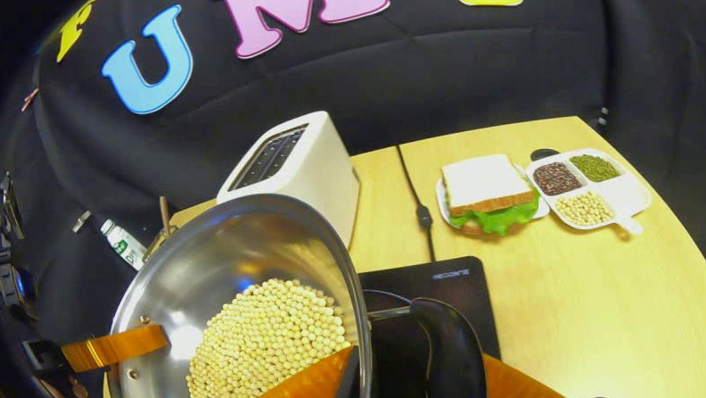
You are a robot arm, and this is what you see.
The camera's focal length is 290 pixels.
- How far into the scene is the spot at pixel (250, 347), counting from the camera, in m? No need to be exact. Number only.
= 0.18
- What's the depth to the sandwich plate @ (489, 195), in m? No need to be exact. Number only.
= 0.29
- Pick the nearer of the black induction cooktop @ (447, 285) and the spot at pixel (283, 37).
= black induction cooktop @ (447, 285)
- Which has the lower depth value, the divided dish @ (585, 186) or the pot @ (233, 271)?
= pot
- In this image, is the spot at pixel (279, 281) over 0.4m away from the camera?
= No
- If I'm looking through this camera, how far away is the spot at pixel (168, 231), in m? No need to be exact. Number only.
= 0.47
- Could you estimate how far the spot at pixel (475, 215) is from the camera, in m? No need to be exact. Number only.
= 0.29
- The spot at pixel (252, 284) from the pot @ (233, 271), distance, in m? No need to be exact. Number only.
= 0.02
